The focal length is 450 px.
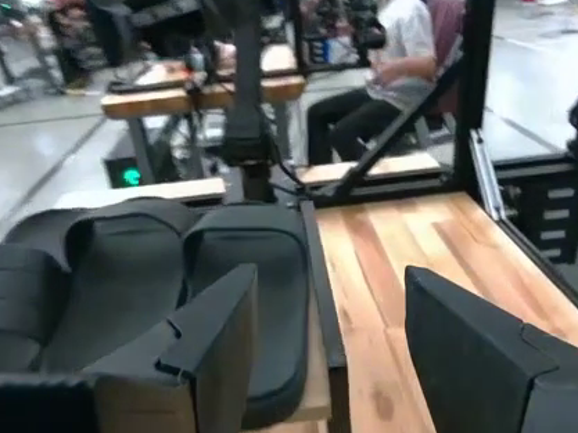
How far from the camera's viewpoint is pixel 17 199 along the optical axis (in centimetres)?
298.8

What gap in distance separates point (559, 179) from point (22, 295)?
81.9cm

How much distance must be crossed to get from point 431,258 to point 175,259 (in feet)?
1.288

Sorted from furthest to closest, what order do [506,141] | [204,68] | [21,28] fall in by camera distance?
1. [21,28]
2. [506,141]
3. [204,68]

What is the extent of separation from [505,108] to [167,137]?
259.1 cm

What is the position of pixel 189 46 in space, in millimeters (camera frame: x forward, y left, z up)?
(389, 87, 148)

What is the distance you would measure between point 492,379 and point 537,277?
57.6 centimetres

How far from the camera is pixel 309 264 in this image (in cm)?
33.0

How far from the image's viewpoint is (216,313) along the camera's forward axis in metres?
0.078

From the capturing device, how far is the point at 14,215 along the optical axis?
279.2cm

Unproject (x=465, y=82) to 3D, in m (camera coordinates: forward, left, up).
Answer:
(0.692, -0.276, 0.211)

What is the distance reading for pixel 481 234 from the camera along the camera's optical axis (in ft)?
2.173

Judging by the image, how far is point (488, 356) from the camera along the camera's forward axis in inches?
2.67

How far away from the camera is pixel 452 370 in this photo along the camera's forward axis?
0.079 meters

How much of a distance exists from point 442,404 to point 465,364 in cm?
1.4

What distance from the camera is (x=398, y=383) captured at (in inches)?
17.66

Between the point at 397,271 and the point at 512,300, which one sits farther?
the point at 397,271

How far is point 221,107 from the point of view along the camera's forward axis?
66.14 inches

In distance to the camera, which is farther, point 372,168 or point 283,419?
point 372,168

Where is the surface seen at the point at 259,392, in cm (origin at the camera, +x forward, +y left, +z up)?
(23.9, 1.5, -9.3)

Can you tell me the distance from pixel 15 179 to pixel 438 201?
133.87 inches

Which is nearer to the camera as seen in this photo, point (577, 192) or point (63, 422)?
point (63, 422)

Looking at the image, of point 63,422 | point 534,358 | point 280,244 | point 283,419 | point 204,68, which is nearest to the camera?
point 63,422
